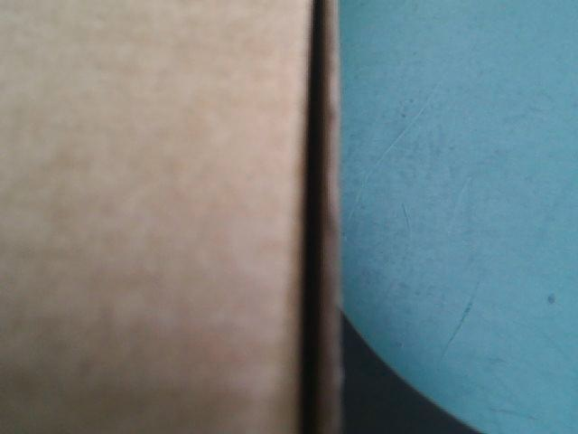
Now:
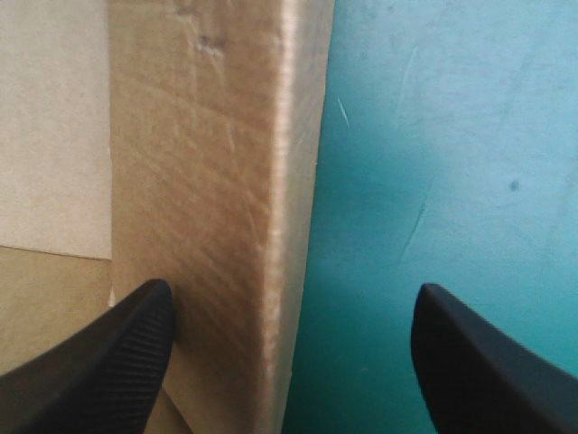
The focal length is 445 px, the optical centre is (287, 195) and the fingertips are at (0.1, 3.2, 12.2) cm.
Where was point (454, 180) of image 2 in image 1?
[497, 286]
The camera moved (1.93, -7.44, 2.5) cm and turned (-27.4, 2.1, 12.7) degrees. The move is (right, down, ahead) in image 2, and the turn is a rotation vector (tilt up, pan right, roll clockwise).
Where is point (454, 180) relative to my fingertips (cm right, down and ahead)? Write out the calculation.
Same point in image 1: (497, 286)
Lens distortion: small
Corrected for the turn = (497, 286) rotated by (27.4, -2.1, -12.7) degrees = (477, 22)
Shift in y = 22 - 180 = -158 px
Pixels from centre = 22 - 195 = -173 px
Depth = (focal length × move down - pixels from centre × move ahead) / shift = (445 × (-7.44) - (-173) × 2.5) / (-158) = (-3310.8 - (-432.5)) / (-158) = -2878.3 / (-158) = 18.2 cm
Right of the camera = (x - centre x) × depth / focal length = (454 - 287) × 18.2 / 445 = 6.8 cm
Down from the camera = (y - centre y) × depth / focal length = (180 - 195) × 18.2 / 445 = -0.6 cm
Offset = (right, down, depth) - fingertips = (6.8, -0.6, 18.2) - (0.1, 3.2, 12.2) = (6.7, -3.8, 6.0) cm
Is that point where the fingertips would close? no
